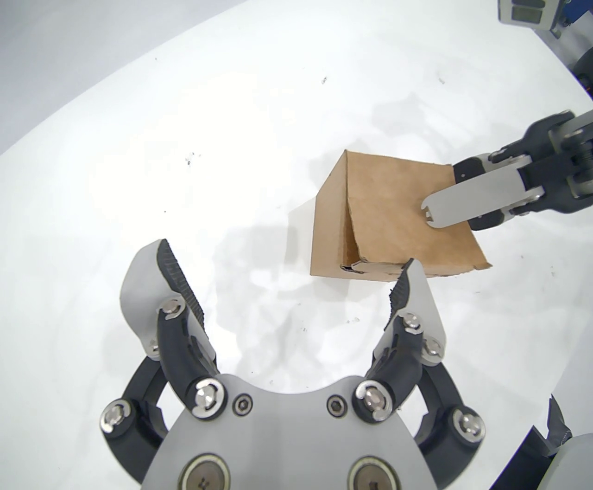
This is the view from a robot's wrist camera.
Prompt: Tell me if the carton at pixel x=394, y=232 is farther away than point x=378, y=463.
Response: Yep

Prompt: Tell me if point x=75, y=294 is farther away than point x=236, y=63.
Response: Nope

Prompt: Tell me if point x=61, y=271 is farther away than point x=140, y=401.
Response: Yep

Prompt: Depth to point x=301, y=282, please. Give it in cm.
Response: Around 20.6 cm

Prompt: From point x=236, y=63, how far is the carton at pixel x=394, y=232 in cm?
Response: Around 25.3 cm

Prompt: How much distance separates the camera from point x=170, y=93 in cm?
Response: Around 22.0 cm

